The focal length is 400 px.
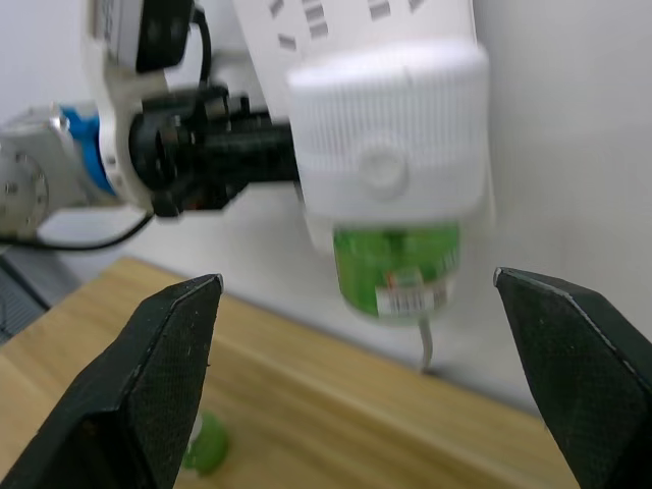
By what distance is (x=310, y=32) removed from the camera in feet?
0.59

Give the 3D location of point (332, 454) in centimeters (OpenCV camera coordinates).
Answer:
(0.3, 16.1, 30.0)

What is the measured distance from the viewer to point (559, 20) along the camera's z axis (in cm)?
16.3

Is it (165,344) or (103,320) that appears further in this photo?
(103,320)

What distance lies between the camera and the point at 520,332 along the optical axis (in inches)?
3.58

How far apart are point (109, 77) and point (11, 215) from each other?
3.41 inches

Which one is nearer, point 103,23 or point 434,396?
point 103,23

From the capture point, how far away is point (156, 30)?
6.72 inches

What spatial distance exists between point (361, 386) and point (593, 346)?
29.4 cm

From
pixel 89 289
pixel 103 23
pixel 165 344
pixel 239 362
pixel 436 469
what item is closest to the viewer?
pixel 165 344

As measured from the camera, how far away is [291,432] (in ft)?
1.05

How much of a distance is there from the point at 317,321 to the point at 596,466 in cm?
36.6

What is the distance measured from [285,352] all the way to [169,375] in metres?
0.32

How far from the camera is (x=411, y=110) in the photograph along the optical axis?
3.72 inches

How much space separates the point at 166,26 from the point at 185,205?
7.9cm

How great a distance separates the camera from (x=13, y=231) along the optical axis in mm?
197

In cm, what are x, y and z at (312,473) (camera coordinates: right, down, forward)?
(-1.2, 17.1, 29.3)

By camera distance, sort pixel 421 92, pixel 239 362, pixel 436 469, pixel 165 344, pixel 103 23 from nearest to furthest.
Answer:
pixel 165 344 → pixel 421 92 → pixel 103 23 → pixel 436 469 → pixel 239 362

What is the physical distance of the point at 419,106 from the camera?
0.09m

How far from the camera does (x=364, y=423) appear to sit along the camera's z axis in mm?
314

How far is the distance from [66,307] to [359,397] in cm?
40.7

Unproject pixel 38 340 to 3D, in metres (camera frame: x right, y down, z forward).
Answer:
(-0.348, 0.117, 0.467)

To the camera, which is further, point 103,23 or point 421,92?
point 103,23
